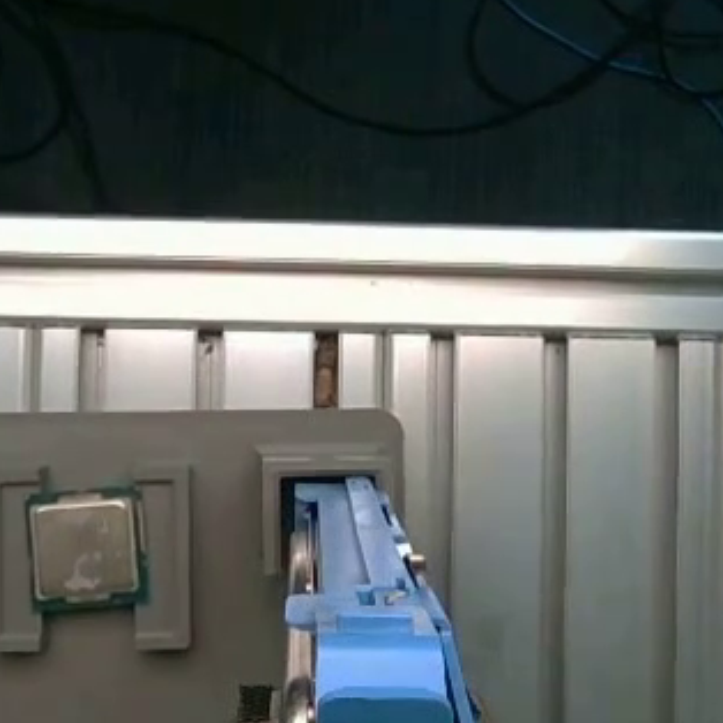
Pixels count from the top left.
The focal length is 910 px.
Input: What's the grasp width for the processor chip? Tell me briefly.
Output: 3.4 cm
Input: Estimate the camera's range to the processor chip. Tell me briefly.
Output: About 28.7 cm.
